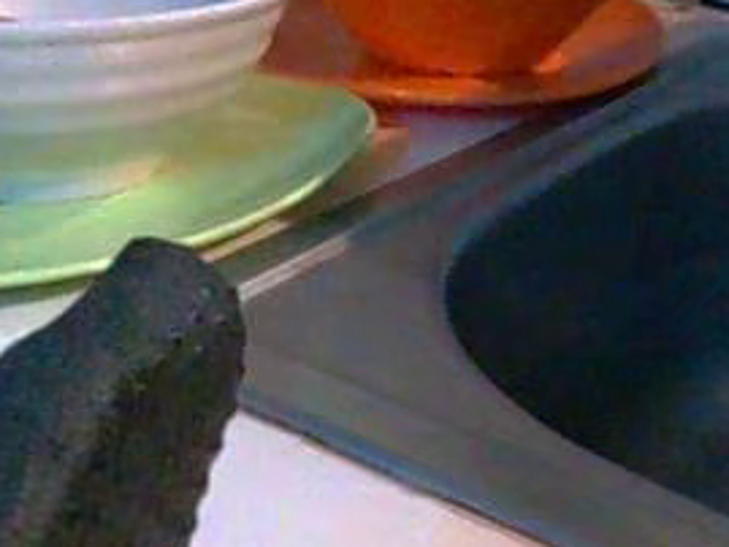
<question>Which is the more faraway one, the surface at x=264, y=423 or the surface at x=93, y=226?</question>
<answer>surface at x=93, y=226</answer>
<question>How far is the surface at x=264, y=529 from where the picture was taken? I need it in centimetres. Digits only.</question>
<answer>21.7</answer>
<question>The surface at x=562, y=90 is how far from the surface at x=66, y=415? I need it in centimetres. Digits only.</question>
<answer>39.0</answer>
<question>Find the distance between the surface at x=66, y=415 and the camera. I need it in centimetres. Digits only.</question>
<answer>7.2</answer>
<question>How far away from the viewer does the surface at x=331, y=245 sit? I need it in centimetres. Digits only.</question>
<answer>33.0</answer>
